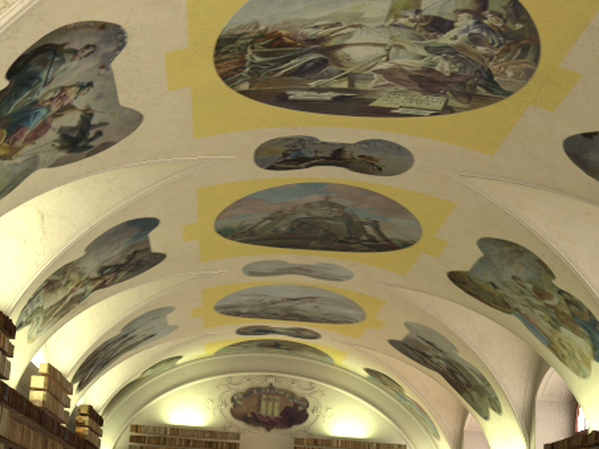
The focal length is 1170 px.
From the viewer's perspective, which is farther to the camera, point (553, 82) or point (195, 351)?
point (195, 351)

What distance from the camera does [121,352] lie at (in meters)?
30.1

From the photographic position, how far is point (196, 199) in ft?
65.1

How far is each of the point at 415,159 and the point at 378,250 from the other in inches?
219

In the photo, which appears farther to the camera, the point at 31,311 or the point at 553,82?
the point at 31,311

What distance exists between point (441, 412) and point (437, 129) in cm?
1959

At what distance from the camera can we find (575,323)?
69.5 ft

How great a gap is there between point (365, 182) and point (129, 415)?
1927 cm

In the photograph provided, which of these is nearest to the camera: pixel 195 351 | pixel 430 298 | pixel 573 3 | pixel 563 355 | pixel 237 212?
pixel 573 3

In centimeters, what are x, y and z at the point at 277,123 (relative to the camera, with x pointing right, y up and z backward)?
(-32, 143, -1687)

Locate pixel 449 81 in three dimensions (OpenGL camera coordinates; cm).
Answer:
(185, 177, -1510)

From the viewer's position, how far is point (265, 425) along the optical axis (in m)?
36.6

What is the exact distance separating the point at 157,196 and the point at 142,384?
1862cm

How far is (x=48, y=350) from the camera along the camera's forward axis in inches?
1056

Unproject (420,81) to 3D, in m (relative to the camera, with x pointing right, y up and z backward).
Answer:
(1.51, 1.80, -15.24)

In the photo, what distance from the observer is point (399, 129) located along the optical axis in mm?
16953

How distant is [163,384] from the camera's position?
120 ft

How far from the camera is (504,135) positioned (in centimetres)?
1633

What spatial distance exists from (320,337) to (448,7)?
69.2ft

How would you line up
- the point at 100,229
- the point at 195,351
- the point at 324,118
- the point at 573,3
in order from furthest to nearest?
the point at 195,351
the point at 100,229
the point at 324,118
the point at 573,3

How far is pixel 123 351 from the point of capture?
3020cm

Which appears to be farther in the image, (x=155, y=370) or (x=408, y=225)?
(x=155, y=370)

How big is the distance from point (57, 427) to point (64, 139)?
11493mm
